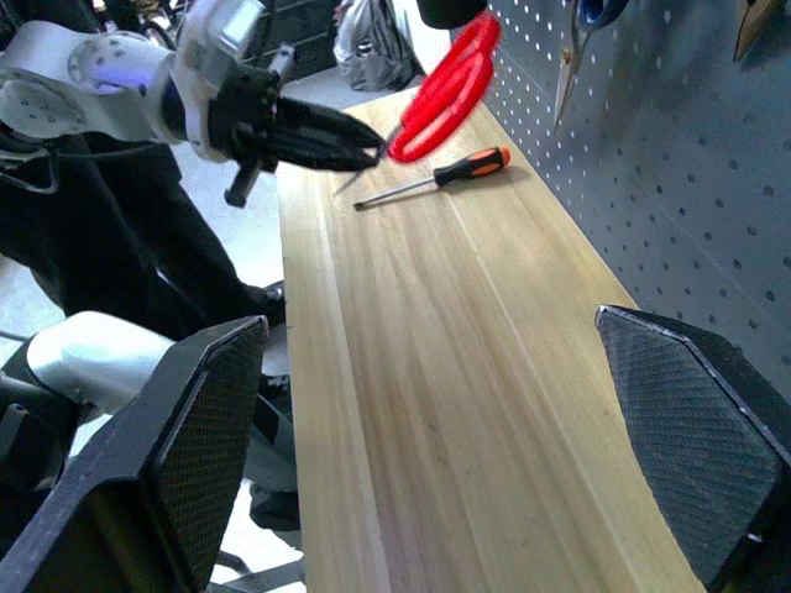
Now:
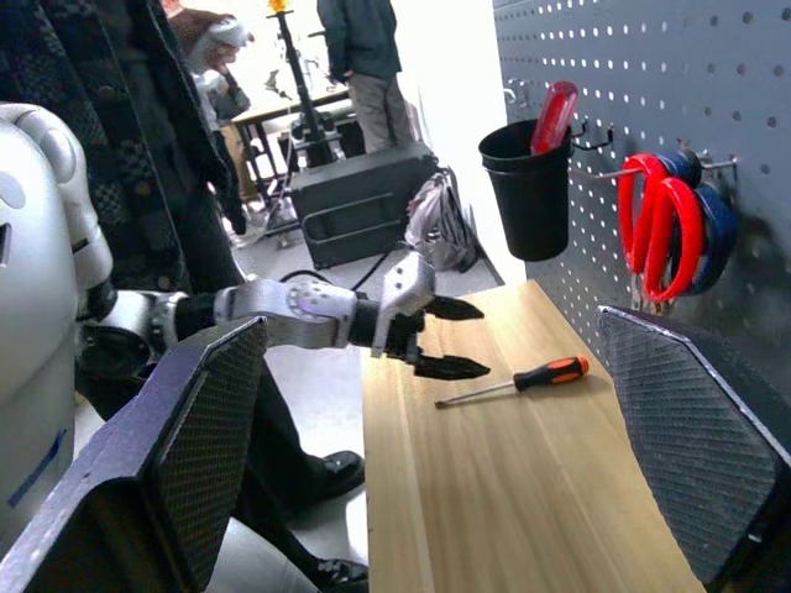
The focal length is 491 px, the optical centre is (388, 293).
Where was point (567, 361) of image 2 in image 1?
[488, 151]
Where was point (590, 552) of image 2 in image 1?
[496, 322]
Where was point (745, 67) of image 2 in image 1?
out of view
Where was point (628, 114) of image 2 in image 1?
out of view
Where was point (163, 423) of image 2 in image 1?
on the gripper
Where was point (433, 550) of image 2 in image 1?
[350, 335]
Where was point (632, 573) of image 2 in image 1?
[532, 335]
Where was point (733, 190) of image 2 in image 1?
out of view
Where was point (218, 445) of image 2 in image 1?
on the gripper
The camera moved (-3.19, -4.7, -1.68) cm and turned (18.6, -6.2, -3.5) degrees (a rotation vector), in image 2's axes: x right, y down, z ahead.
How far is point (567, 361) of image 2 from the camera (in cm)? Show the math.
In image 1: (488, 151)
Lens distortion: small
With the camera's turn undone = (488, 151) rotated by (-18.6, 6.2, 3.5) degrees = (544, 320)
Disparity in y = 320 - 361 = -41 px
Pixels from centre = 320 - 293 = 27 px
Depth = (focal length × move down - pixels from centre × move ahead) / disparity = (491 × (-4.7) - 27 × (-1.68)) / (-41) = (-2307.7 - (-45.36)) / (-41) = -2262.34 / (-41) = 55.2 cm
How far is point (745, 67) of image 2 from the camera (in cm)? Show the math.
In image 1: out of view, so can't triangulate
Depth by eye ≈ 25.4 cm
